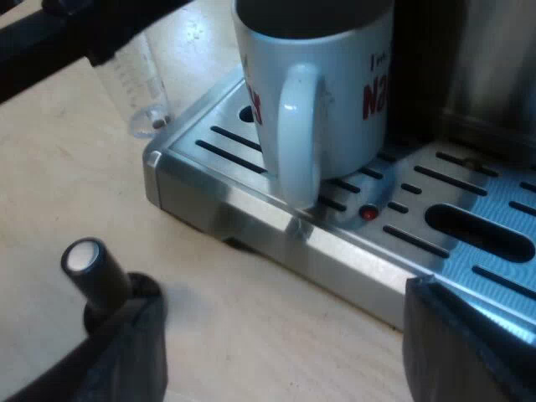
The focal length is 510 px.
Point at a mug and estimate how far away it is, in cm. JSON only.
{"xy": [342, 85], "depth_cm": 25.1}
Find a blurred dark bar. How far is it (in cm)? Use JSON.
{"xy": [75, 33], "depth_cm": 18.5}
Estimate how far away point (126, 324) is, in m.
0.098
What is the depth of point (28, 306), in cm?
34.3
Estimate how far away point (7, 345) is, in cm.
32.6
